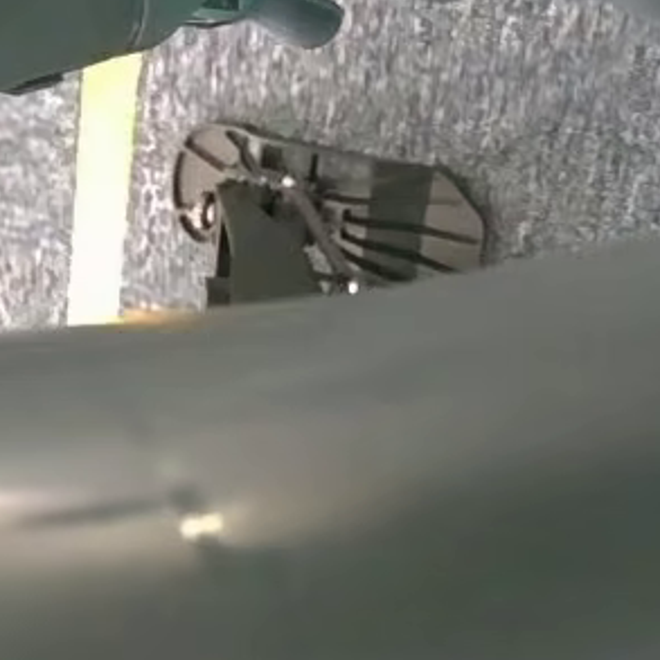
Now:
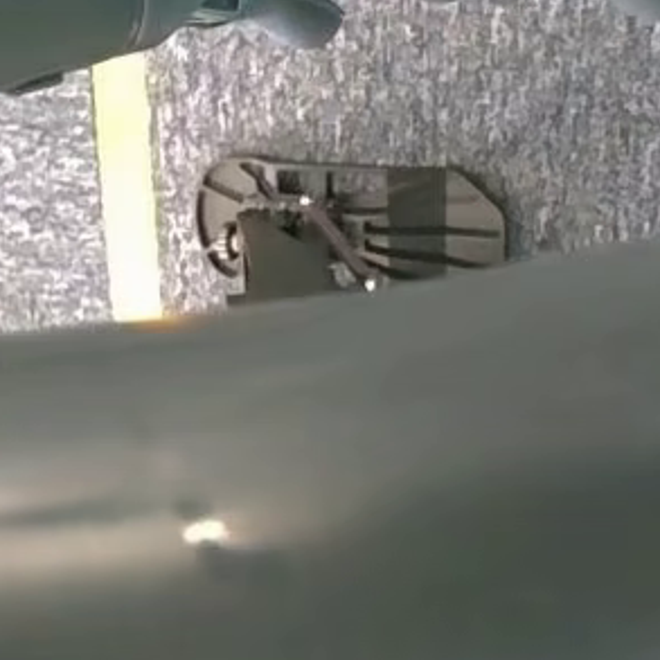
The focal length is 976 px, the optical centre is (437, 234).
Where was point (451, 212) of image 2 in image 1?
[431, 213]
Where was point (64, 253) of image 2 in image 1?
[30, 190]
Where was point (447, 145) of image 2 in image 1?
[438, 144]
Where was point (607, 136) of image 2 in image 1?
[598, 160]
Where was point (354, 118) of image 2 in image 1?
[349, 102]
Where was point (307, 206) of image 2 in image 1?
[289, 186]
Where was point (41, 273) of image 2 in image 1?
[4, 207]
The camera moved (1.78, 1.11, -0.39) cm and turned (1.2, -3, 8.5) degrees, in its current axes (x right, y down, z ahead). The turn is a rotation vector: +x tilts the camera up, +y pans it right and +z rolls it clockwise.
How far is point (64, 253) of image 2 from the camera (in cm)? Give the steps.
In image 1: (30, 190)
Lens distortion: small
Corrected for the turn = (30, 190) rotated by (-1.2, 3, -8.5) degrees = (88, 267)
Disparity in x = 88 − 64 = 24 px
Pixels from centre = 88 − 437 = -349 px
Depth = (focal length × move right − pixels from centre × move ahead) / disparity = (976 × 1.78 − (-349) × (-0.39)) / 24 = (1737.28 − 136.11) / 24 = 1601.17 / 24 = 66.7 cm
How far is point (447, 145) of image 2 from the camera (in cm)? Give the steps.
In image 1: (438, 144)
Lens distortion: small
Corrected for the turn = (438, 144) rotated by (-1.2, 3, -8.5) degrees = (477, 161)
Disparity in x = 477 − 447 = 30 px
Pixels from centre = 477 − 437 = 40 px
Depth = (focal length × move right − pixels from centre × move ahead) / disparity = (976 × 1.78 − 40 × (-0.39)) / 30 = (1737.28 − (-15.6)) / 30 = 1752.88 / 30 = 58.4 cm
